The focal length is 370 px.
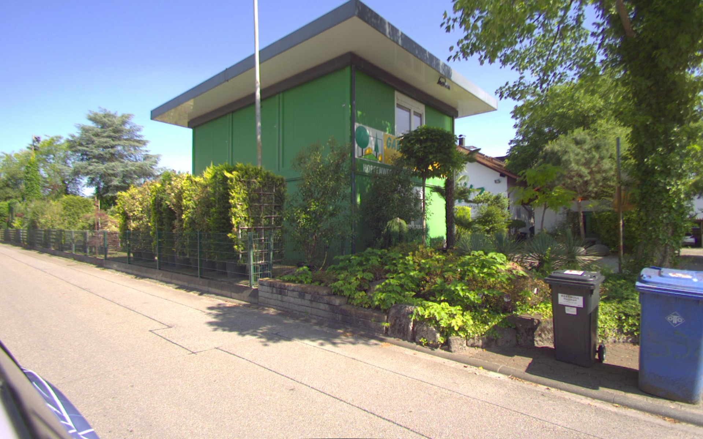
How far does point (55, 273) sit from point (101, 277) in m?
2.22

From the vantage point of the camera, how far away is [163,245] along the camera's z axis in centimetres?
1026

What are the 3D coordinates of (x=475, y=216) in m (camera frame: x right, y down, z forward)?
(4.68, -0.06, 13.22)

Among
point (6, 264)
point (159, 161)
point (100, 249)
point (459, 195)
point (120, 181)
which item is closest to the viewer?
point (459, 195)

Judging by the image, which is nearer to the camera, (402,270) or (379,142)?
(402,270)

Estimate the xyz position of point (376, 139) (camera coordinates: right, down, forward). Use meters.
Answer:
(0.89, -2.19, 10.42)

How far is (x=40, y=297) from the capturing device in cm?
775

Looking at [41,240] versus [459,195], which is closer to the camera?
[459,195]

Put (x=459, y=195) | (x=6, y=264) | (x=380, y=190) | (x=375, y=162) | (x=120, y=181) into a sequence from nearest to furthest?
(x=380, y=190) < (x=375, y=162) < (x=459, y=195) < (x=6, y=264) < (x=120, y=181)

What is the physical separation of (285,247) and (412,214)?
3262mm

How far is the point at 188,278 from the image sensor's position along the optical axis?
29.5ft

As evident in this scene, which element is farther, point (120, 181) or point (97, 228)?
point (120, 181)

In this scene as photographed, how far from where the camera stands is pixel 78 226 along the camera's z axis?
1863cm

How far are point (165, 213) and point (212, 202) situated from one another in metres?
2.67

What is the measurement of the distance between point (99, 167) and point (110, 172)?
57.0 inches

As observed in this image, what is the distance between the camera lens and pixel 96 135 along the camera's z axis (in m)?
49.5

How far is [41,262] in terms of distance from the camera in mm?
16495

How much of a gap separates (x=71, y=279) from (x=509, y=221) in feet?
46.7

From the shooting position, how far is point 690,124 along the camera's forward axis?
5520 mm

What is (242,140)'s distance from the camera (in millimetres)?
13037

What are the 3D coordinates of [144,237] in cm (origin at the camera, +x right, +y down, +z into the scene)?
(-620, 57, 1123)

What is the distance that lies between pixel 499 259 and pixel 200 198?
6718 mm

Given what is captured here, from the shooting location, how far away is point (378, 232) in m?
9.27
